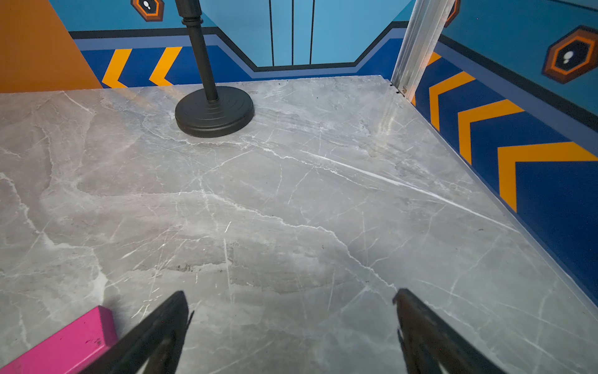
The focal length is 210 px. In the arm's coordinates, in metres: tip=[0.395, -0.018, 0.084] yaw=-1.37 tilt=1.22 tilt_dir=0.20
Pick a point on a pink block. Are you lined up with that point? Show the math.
Pink block: at (71, 343)
Spot straight below the gripper: (293, 334)
Error right in the picture ≈ -0.144 m
Error up in the picture ≈ -0.007 m
Picture right, in the arm's axes = (cos(yaw), sin(yaw)) = (cos(-1.37), sin(-1.37)) = (0.199, -0.980)
Picture up, in the arm's axes = (-sin(yaw), cos(yaw)) = (0.980, 0.199)
Move = error right * picture right + error up * picture up = -0.144 * (0.199, -0.980) + (-0.007) * (0.980, 0.199) = (-0.036, 0.140) m
Goal = tip + move = (0.395, -0.018) + (-0.036, 0.140) = (0.359, 0.122) m
Distance to move = sqrt((-0.036)^2 + 0.140^2) = 0.145 m
Lined up (within 0.02 m)? 0.145 >= 0.02, so no
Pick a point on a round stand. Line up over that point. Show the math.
Round stand: at (215, 111)
Spot straight below the gripper: (293, 334)
Error right in the picture ≈ -0.114 m
Error up in the picture ≈ 0.247 m
Picture right, in the arm's axes = (cos(yaw), sin(yaw)) = (cos(-1.37), sin(-1.37)) = (0.199, -0.980)
Picture up, in the arm's axes = (-sin(yaw), cos(yaw)) = (0.980, 0.199)
Move = error right * picture right + error up * picture up = -0.114 * (0.199, -0.980) + 0.247 * (0.980, 0.199) = (0.219, 0.161) m
Goal = tip + move = (0.395, -0.018) + (0.219, 0.161) = (0.614, 0.143) m
Distance to move = sqrt(0.219^2 + 0.161^2) = 0.272 m
Lined up already (within 0.02 m)? 0.272 >= 0.02, so no
